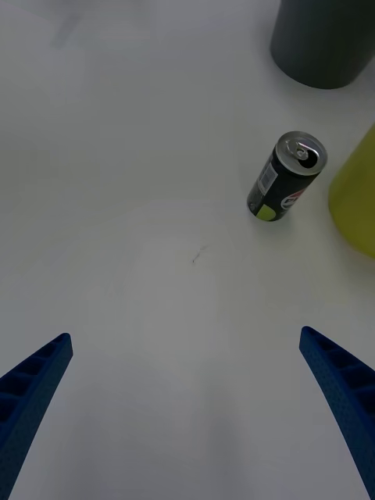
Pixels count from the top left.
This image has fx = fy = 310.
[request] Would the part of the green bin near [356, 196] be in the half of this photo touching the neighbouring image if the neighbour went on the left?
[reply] No
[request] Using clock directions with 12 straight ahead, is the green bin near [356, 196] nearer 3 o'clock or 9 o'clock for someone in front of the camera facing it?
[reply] 9 o'clock
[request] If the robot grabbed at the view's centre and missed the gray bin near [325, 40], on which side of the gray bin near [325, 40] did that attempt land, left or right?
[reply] Left
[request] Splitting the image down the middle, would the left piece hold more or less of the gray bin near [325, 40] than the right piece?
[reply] Less
